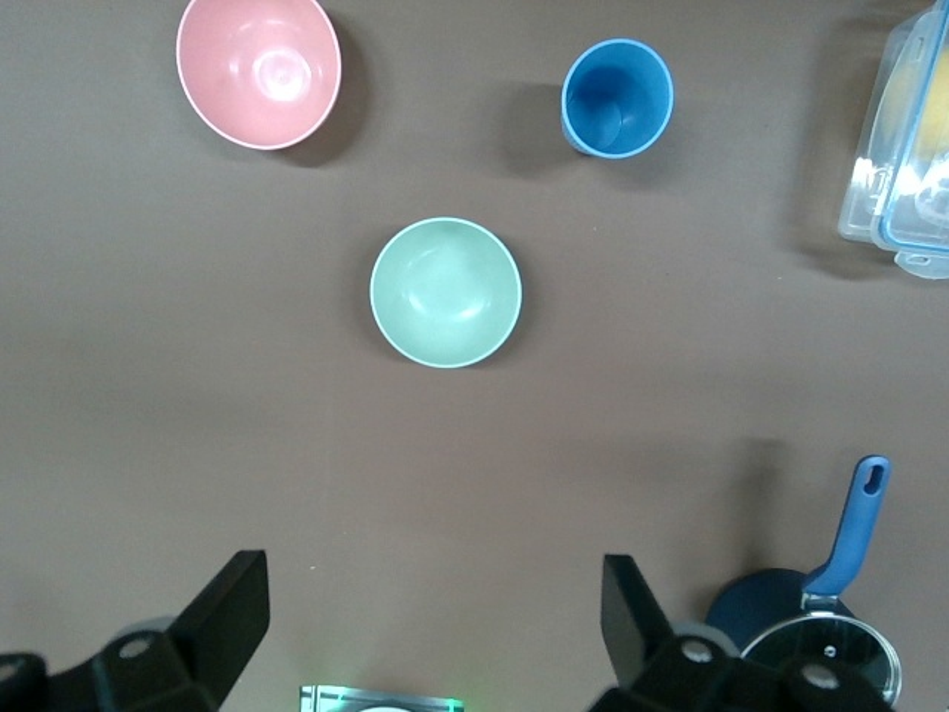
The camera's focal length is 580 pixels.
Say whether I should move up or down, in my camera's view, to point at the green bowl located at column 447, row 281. up
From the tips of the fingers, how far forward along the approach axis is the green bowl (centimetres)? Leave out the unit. 40.2
